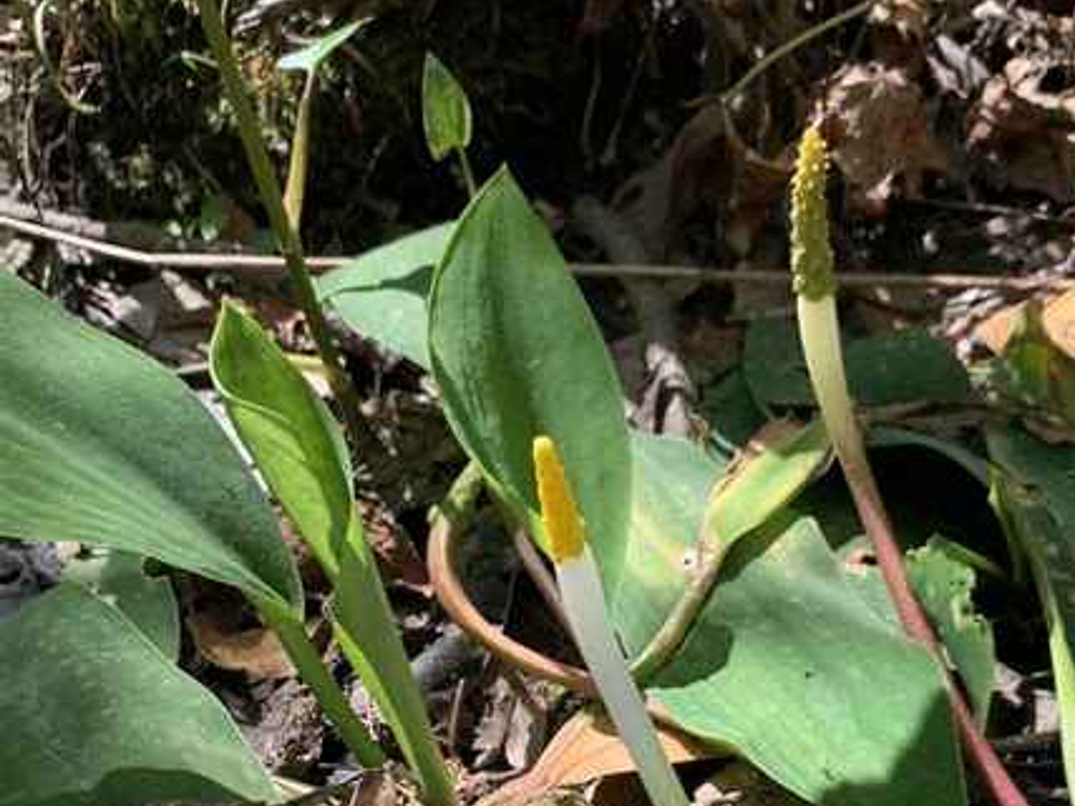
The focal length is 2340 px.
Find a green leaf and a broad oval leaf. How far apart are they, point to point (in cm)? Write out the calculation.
Green leaf: pixel (318, 505), depth ≈ 53.2 cm
Broad oval leaf: pixel (806, 681), depth ≈ 57.5 cm
Offset across the image ≈ 12.2 cm
Depth offset = 57.5 - 53.2 = 4.3 cm
Distance = √(offset across the image² + depth offset²) = √(12.2² + 4.3²) = 12.9 cm
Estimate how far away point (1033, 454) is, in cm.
66.0
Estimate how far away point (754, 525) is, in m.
0.62
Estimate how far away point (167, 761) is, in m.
0.54
